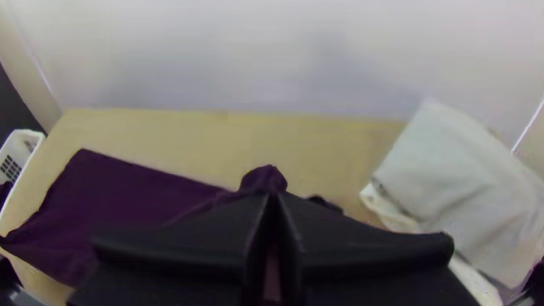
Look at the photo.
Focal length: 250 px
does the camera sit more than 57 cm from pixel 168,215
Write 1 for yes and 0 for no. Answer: 0
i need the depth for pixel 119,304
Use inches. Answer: Maybe 1.2 in.
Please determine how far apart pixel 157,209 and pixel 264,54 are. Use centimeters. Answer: Close to 39.1 cm.
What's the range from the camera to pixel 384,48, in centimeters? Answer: 46.3 cm or so.
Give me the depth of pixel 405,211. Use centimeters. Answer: It's roughly 30.1 cm from the lens.
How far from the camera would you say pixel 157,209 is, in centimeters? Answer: I'd estimate 37.9 cm.
